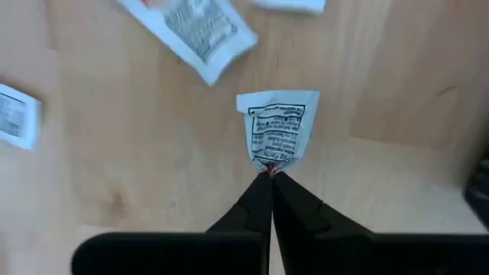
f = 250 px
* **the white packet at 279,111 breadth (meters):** 0.027
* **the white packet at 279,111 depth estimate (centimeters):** 9.9
